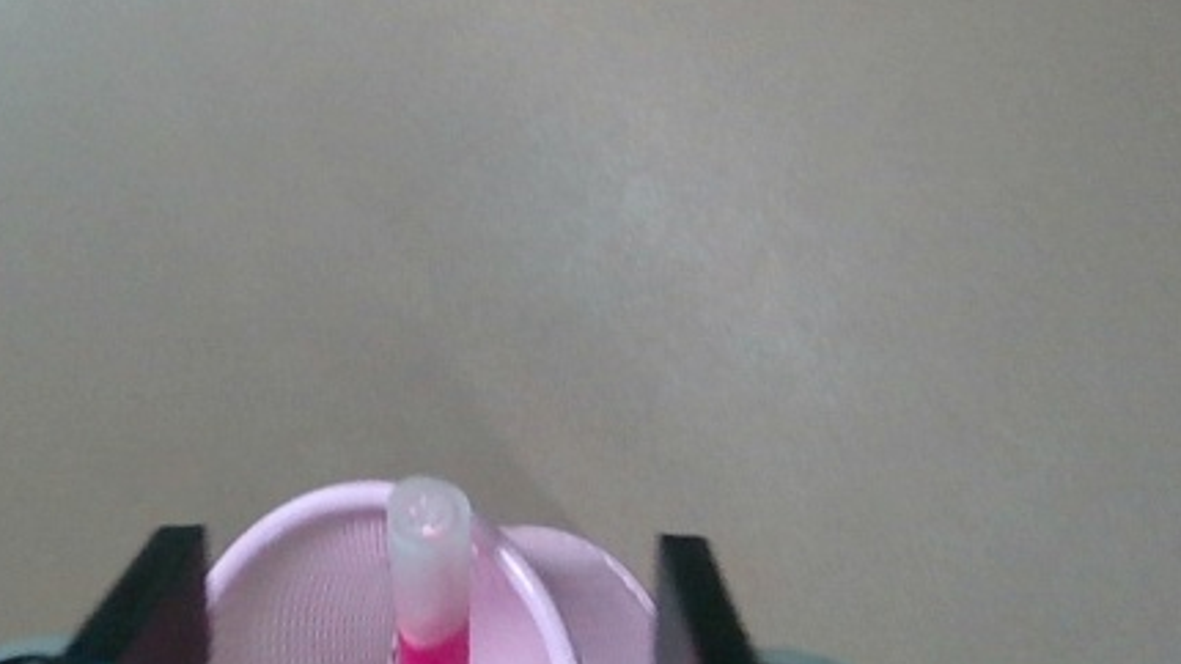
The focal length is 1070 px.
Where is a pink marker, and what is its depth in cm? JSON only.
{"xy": [429, 508], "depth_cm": 18.9}
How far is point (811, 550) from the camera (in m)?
0.266
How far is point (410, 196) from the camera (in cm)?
34.1
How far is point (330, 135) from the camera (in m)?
0.360
